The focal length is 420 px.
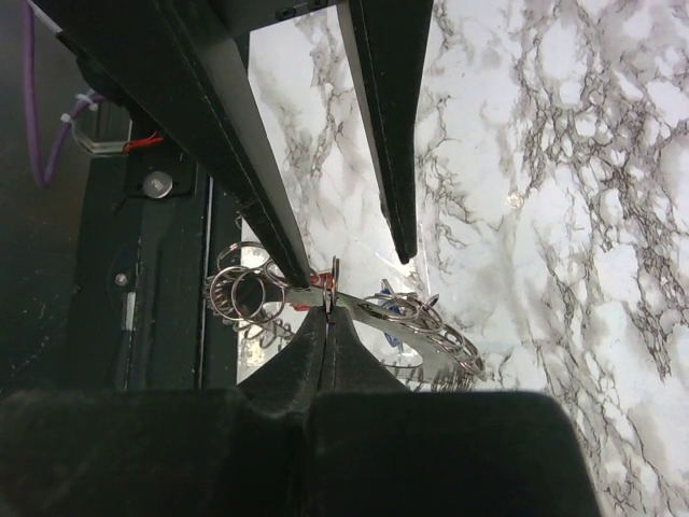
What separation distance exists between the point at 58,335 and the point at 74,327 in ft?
0.053

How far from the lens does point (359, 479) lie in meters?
0.030

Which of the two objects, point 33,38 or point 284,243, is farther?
point 33,38

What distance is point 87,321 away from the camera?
394 mm

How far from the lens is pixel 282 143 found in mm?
444

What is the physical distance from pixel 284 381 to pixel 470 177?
1.264 ft

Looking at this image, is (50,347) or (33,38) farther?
(33,38)

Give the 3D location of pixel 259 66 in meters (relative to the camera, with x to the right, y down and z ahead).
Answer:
(-0.098, -0.219, 0.473)

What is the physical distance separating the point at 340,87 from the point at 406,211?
0.394 metres

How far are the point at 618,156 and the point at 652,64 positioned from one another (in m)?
0.128

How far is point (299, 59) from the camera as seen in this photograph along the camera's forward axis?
1.555ft

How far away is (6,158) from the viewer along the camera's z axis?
0.447 metres

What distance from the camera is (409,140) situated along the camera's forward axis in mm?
97

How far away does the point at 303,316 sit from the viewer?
1.278ft

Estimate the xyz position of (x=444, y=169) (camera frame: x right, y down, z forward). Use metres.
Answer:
(0.098, -0.093, 0.430)

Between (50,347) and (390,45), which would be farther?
(50,347)

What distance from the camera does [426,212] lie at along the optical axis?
16.42 inches
